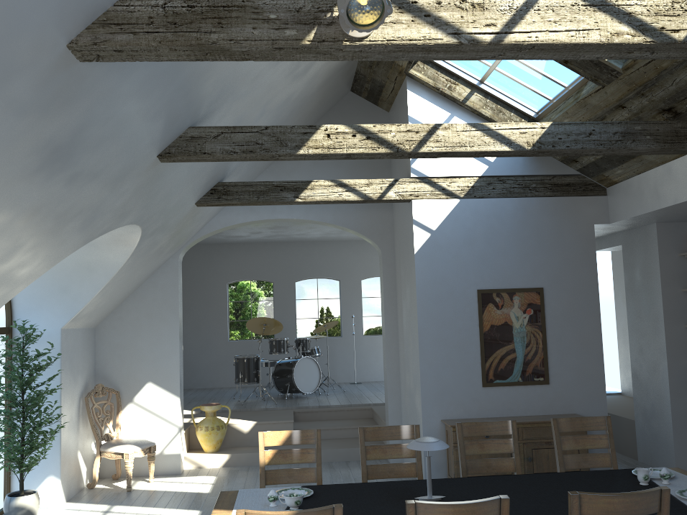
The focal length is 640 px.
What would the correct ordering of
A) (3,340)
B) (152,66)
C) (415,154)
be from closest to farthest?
(152,66), (415,154), (3,340)

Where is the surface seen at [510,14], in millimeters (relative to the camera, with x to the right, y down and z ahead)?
(799, -1163, 3075)

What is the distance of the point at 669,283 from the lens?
7.15 meters

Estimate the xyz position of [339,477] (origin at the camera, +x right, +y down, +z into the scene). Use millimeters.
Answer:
(-50, 2531, 7308)

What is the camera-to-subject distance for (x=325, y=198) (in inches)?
273

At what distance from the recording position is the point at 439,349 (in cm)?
686

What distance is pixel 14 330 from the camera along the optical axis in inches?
260

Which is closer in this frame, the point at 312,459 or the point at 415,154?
the point at 312,459

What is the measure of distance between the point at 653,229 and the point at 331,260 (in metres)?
7.15

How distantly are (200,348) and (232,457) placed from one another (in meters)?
5.15

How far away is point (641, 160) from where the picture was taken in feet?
20.5

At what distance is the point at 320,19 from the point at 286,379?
8382 millimetres

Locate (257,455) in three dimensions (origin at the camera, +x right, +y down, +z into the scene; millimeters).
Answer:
(-1088, 2519, 8078)

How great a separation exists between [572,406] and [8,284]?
5603 mm

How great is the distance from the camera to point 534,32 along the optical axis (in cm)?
308

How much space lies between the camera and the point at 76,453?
6995 millimetres

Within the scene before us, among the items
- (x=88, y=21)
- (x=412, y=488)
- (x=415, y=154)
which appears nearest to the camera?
(x=88, y=21)

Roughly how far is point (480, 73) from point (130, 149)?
160 inches

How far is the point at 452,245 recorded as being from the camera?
6.98 meters

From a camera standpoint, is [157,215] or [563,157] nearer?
[157,215]

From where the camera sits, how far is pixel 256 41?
2957mm

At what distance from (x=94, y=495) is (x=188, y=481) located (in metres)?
1.02

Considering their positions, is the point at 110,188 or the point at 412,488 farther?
the point at 110,188
